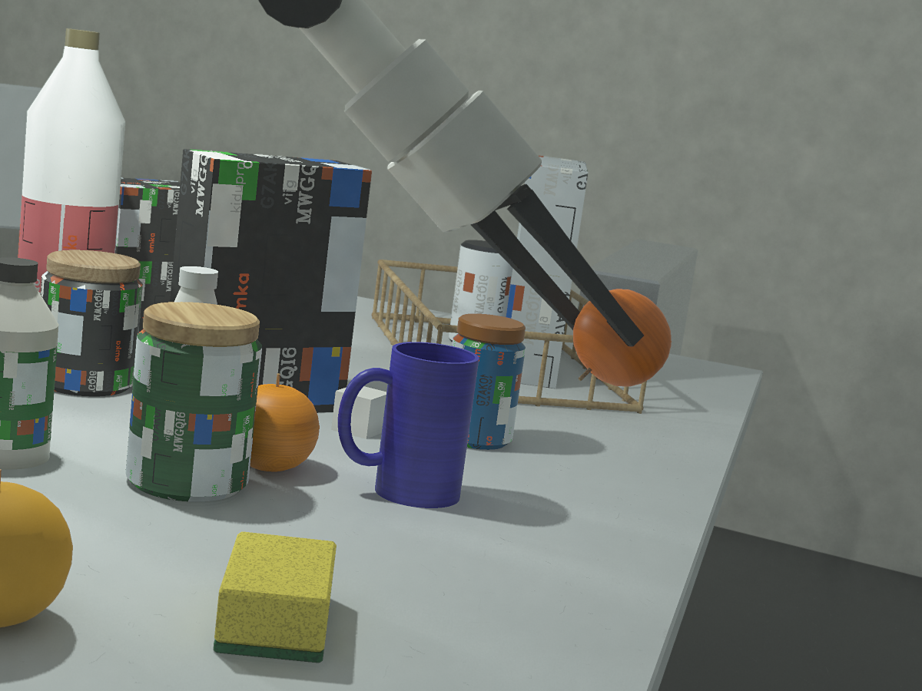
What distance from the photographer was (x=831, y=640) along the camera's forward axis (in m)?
2.625

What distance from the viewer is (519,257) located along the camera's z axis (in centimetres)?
89.1

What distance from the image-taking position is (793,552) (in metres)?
3.110

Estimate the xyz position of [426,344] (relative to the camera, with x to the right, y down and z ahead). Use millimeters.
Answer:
(-27, -1, 1049)

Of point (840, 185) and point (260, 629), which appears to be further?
point (840, 185)

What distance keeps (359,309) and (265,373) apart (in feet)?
1.811

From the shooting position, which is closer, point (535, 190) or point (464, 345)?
point (464, 345)

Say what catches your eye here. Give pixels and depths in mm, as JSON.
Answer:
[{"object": "cube", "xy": [363, 412], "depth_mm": 1167}]

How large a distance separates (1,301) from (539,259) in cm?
62.0

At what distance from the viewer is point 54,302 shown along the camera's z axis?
1166 mm

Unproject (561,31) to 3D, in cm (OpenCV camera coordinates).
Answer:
(23.8, -74.5, 319.1)

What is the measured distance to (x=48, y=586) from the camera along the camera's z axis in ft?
2.342

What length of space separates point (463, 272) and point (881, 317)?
170.9 cm

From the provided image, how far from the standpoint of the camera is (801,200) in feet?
9.966

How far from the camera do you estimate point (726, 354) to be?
3154 millimetres

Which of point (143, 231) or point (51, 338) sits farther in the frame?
point (143, 231)

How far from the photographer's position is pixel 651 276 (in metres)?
2.006

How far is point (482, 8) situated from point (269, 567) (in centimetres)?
266.8
